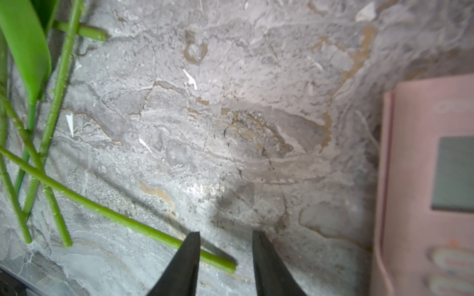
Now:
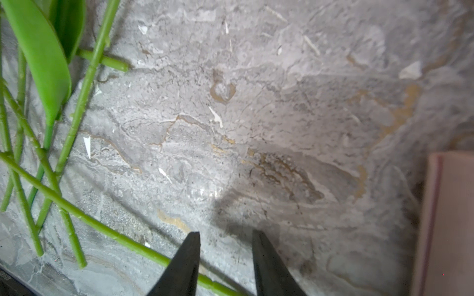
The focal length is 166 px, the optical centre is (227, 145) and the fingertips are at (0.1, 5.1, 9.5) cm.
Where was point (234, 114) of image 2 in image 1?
[207, 74]
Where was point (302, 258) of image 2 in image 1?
[276, 214]
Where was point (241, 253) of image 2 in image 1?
[219, 217]
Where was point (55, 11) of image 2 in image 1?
out of view
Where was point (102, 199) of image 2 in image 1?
[86, 178]
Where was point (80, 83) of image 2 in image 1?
[60, 58]
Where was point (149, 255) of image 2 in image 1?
[135, 230]
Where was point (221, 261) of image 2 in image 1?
[201, 227]
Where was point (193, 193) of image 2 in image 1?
[172, 160]
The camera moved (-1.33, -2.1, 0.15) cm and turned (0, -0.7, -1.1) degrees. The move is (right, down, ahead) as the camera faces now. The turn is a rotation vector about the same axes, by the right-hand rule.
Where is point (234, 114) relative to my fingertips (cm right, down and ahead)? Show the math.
Same point in image 1: (207, 74)
Lens distortion: small
Corrected for the turn = (207, 74) rotated by (0, 0.7, 1.1) degrees = (210, 74)
Disparity in y = 74 - 114 = -40 px
Pixels from centre = 74 - 145 = -71 px
Depth = (focal length · move down - pixels from centre · move ahead) / disparity = (166 · (-2.1) - (-71) · 0.15) / (-40) = (-348.6 - (-10.65)) / (-40) = -337.95 / (-40) = 8.4 cm
Right of the camera = (x - centre x) · depth / focal length = (234 - 227) · 8.4 / 166 = 0.4 cm
Down from the camera = (y - centre y) · depth / focal length = (114 - 145) · 8.4 / 166 = -1.6 cm
From the fingertips = (right, down, depth) - fingertips = (0.4, -1.6, 8.4) - (0.1, 5.1, 9.5) = (0.3, -6.7, -1.1) cm
Between the fingers? no
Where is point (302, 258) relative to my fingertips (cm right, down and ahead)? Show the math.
Same point in image 1: (276, 214)
Lens distortion: small
Corrected for the turn = (276, 214) rotated by (0, 0.7, 1.1) degrees = (277, 215)
Disparity in y = 215 - 258 = -43 px
Pixels from centre = 215 - 145 = 70 px
Depth = (focal length · move down - pixels from centre · move ahead) / disparity = (166 · (-2.1) - 70 · 0.15) / (-43) = (-348.6 - 10.5) / (-43) = -359.1 / (-43) = 8.4 cm
Right of the camera ≈ 3.8 cm
Down from the camera ≈ 5.3 cm
From the fingertips = (right, down, depth) - fingertips = (3.8, 5.3, 8.4) - (0.1, 5.1, 9.5) = (3.7, 0.2, -1.1) cm
Between the fingers? maybe
